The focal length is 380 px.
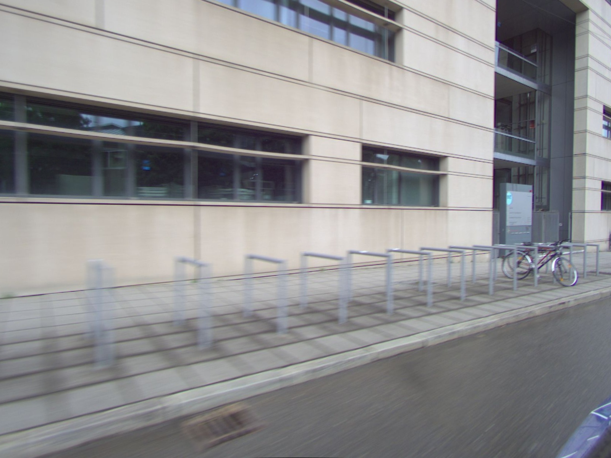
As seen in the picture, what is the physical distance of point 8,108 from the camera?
648 centimetres

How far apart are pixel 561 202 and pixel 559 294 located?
19.1 m

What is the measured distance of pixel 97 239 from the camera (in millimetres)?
6902

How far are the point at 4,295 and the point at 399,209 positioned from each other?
975cm

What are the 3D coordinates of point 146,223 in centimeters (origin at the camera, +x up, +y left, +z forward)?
(11, 313, 740)

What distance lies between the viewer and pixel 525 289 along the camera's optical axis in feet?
26.8

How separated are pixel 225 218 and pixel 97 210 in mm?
2545

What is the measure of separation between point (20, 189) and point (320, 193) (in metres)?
6.34

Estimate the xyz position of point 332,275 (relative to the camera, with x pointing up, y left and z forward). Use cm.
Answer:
(-109, -66, 923)

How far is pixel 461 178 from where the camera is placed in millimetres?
13655

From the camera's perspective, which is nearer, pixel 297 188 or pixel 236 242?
pixel 236 242

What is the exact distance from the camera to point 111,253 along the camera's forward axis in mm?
7038

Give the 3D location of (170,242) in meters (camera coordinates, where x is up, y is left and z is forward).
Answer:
(-0.26, 2.75, 7.69)

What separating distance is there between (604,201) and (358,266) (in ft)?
69.8

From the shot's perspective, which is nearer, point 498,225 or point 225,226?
point 225,226

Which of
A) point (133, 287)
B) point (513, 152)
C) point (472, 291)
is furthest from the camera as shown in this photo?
point (513, 152)

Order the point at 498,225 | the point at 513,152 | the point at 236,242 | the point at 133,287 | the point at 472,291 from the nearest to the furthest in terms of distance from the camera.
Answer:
the point at 133,287 → the point at 472,291 → the point at 236,242 → the point at 498,225 → the point at 513,152

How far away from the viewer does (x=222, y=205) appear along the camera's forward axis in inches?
339

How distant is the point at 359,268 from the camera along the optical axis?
10.6 meters

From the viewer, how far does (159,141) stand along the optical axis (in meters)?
7.58

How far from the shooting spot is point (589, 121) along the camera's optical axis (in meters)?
20.5

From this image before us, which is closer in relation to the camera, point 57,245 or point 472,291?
point 57,245

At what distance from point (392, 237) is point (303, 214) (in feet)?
11.1
